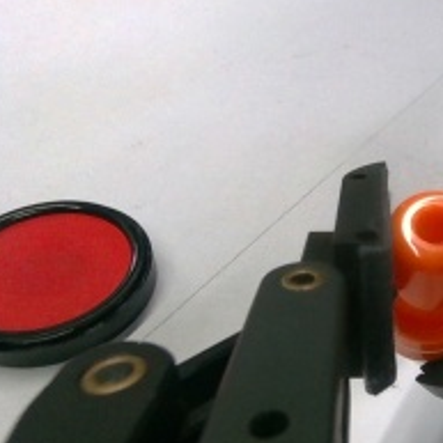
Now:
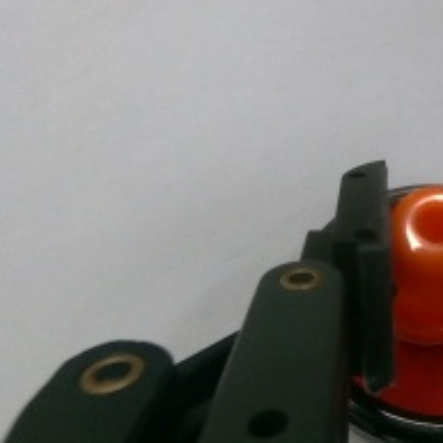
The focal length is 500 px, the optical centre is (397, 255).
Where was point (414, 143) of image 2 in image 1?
[79, 183]
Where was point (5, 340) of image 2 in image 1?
out of view
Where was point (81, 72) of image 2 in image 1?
out of view
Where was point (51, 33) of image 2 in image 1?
out of view
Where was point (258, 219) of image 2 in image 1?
out of view
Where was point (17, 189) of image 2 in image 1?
out of view
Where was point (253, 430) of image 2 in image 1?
on the gripper
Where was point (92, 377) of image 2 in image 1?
on the gripper
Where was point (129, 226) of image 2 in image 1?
out of view
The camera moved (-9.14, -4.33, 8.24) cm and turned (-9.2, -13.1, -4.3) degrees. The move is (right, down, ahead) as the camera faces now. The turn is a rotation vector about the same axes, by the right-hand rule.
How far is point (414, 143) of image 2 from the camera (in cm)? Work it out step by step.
In image 1: (79, 183)
Lens distortion: small
Without the rotation = (79, 183) rotated by (9.2, 13.1, 4.3) degrees = (221, 92)
Shift in x = 221 - 414 = -193 px
Pixels from centre = 221 - 397 = -176 px
Depth = (focal length * move right - pixels from centre * move ahead) / shift = (500 * (-9.14) - (-176) * 8.24) / (-193) = (-4570 - (-1450.24)) / (-193) = -3119.76 / (-193) = 16.2 cm
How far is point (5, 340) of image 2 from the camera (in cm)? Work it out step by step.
In image 1: out of view, so can't triangulate
Depth by eye: about 12.1 cm
